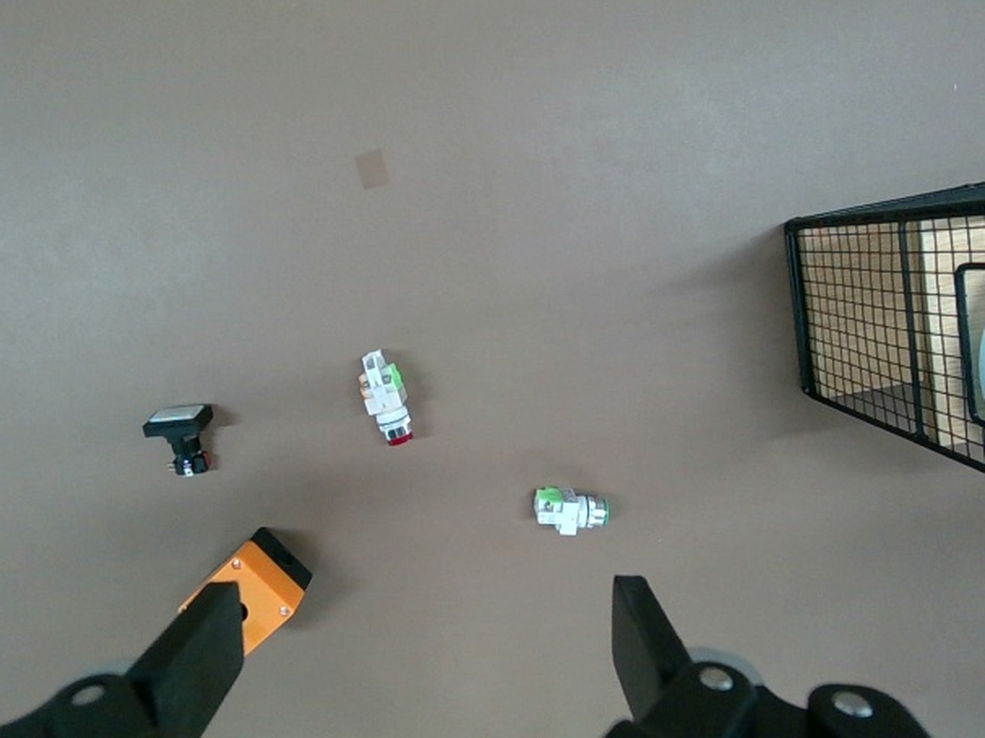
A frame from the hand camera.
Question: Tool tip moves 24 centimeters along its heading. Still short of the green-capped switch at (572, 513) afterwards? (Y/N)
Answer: Y

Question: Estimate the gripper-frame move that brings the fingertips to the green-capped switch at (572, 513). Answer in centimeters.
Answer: right 10, down 11, forward 38

